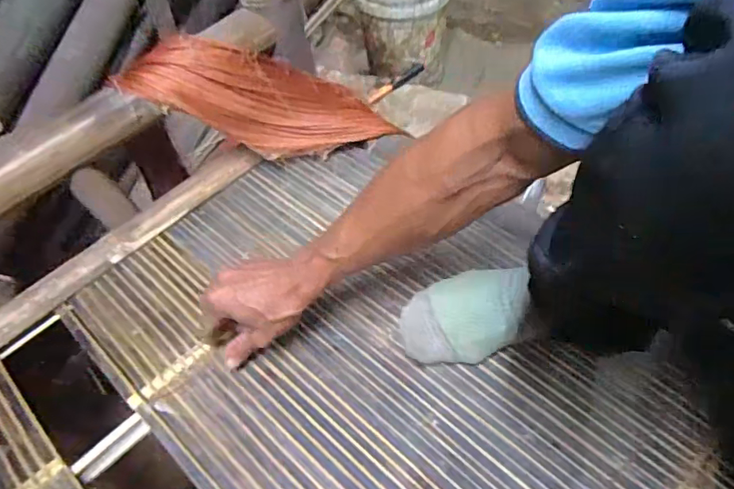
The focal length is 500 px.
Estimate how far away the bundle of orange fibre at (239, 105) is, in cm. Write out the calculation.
Endpoints: (159, 41), (400, 135)
Real size ≈ 36.4 cm
Size in the image = sqrt((400 - 159)^2 + (135 - 41)^2) = 259 px
Depth = focal length * real size / size in the image = 500 * 36.4 / 259 = 70.3 cm
